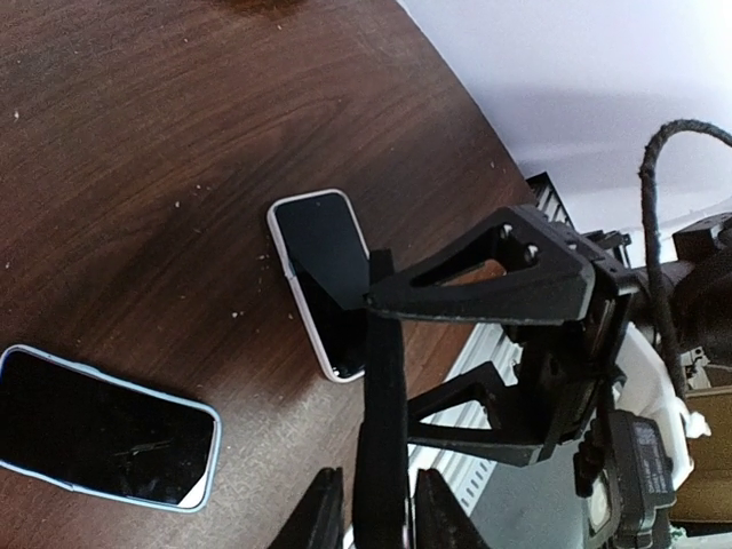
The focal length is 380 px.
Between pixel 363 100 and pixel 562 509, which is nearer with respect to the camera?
pixel 363 100

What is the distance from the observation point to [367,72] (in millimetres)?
394

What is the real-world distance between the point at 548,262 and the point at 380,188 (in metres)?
0.263

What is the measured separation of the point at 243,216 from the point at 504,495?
1.355 feet

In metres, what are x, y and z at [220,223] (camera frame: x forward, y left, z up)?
(0.265, 0.115, 0.046)

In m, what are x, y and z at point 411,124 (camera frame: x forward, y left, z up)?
(0.419, -0.040, 0.188)

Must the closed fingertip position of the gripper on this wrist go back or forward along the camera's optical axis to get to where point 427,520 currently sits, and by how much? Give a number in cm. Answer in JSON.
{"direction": "back", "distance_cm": 2.0}

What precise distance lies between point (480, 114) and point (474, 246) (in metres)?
0.450

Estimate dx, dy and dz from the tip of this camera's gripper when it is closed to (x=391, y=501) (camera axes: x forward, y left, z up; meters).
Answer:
(-0.014, -0.002, 0.003)

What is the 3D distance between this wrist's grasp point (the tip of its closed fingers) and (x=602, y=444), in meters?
0.083

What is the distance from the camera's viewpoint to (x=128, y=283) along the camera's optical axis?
217 mm

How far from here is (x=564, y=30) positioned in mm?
425

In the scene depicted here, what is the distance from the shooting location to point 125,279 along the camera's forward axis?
0.710ft

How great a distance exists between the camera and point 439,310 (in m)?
0.133

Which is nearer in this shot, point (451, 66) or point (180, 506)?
point (180, 506)

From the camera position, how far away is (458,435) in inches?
6.94

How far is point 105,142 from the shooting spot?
218 mm

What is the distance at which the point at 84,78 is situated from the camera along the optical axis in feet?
0.683

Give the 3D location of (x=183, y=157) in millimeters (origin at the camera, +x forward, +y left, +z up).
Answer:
(254, 145, 97)

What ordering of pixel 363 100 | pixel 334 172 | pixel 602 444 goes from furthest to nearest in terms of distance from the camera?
1. pixel 363 100
2. pixel 334 172
3. pixel 602 444

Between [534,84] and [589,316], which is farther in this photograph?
[534,84]

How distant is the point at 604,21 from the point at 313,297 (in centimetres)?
53.2

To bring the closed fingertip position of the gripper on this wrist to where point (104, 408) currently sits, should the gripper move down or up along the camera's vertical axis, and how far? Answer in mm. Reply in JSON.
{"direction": "down", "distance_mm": 21}

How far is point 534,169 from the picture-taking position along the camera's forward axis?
60.6 cm

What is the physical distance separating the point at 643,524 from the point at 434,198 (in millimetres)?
375

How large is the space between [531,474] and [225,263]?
442mm

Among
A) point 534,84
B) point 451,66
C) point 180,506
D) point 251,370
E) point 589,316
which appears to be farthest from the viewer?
point 451,66
